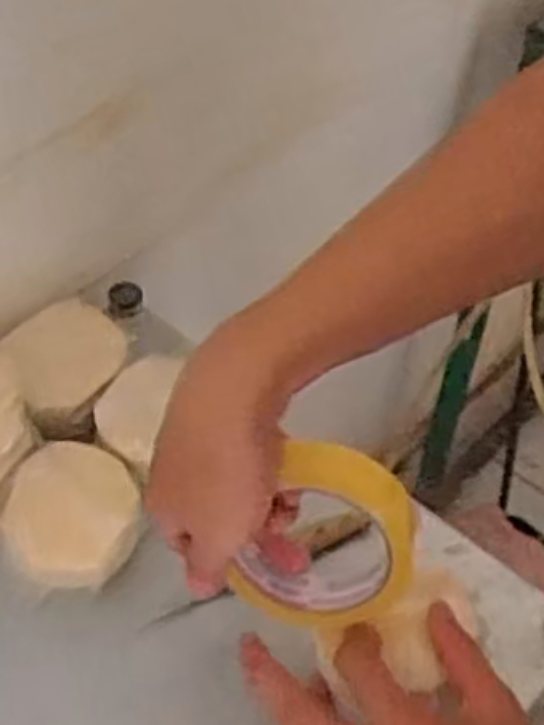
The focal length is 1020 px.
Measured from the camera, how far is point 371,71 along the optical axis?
90.7 centimetres

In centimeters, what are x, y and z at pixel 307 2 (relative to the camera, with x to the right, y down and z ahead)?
(2.8, -29.0, 81.2)

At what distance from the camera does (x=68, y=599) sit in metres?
0.591

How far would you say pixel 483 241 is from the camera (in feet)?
1.293

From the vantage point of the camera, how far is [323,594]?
20.75 inches

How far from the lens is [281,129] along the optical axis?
89.0cm

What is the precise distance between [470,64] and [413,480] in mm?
728

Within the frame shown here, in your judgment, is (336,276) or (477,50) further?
(477,50)

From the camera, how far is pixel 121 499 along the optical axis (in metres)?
0.598

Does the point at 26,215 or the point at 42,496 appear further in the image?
the point at 26,215

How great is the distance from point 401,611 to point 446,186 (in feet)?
0.812

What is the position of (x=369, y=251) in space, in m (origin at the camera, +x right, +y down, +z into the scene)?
(0.038, -0.044, 0.398)

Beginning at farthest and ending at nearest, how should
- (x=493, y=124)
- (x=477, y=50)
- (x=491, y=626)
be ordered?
(x=477, y=50), (x=491, y=626), (x=493, y=124)

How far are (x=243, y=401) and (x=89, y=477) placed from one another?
0.208 metres

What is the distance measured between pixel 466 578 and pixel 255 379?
9.42 inches

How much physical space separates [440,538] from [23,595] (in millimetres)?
244

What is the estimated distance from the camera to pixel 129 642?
1.908ft

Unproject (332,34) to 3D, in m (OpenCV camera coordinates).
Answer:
(0.051, -0.278, 0.855)

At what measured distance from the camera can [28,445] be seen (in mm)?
611

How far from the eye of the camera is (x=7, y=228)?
0.646 metres

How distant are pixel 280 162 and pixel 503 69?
24.4 cm

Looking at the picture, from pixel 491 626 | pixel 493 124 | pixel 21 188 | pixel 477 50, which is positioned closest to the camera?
pixel 493 124

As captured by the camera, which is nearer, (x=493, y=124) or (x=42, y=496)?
(x=493, y=124)
